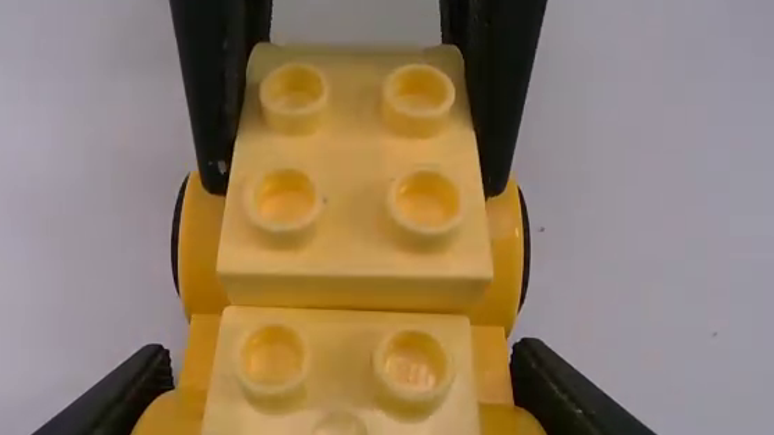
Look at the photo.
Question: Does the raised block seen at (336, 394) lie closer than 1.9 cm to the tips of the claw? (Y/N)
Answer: N

